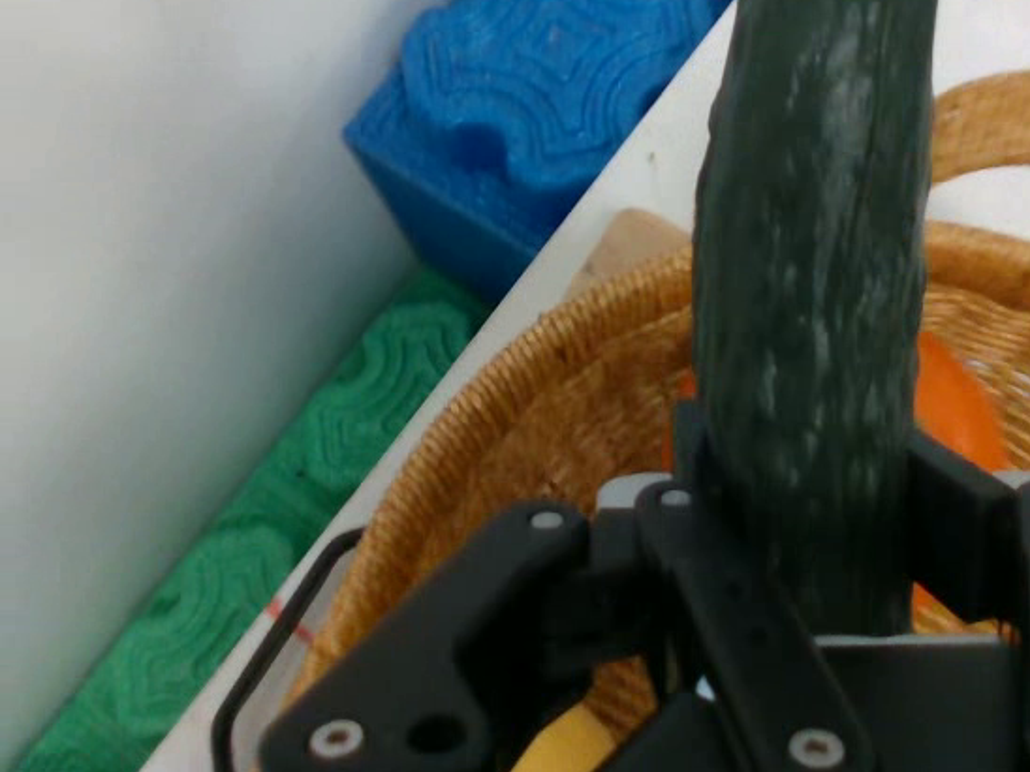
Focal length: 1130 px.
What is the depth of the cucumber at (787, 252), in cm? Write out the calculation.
Physical size ≈ 3.1 cm
Edges: (693, 248), (924, 259)
Size in the image = √((924 − 693)² + (259 − 248)²) = 231 px
Depth = focal length × physical size ÷ size in the image = 1130 × 3.1 ÷ 231 = 15.2 cm
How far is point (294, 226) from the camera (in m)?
0.547
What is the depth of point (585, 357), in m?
0.310
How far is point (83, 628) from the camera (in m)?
0.591
